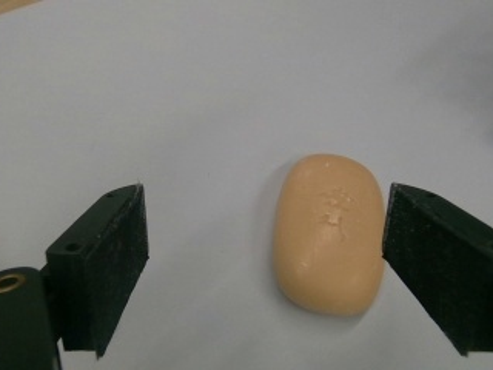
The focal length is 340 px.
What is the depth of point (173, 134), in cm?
22.8
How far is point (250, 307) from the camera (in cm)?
16.7
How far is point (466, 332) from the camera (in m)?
0.070
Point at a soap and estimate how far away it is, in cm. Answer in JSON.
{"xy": [330, 232], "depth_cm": 16.3}
